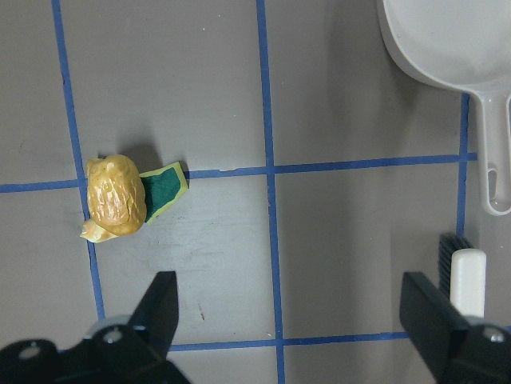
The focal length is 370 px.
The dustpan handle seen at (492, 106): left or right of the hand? That's right.
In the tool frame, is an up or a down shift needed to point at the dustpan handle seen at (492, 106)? The gripper should go up.
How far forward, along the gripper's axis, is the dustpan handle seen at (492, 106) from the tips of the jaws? About 24.8 cm along the axis.
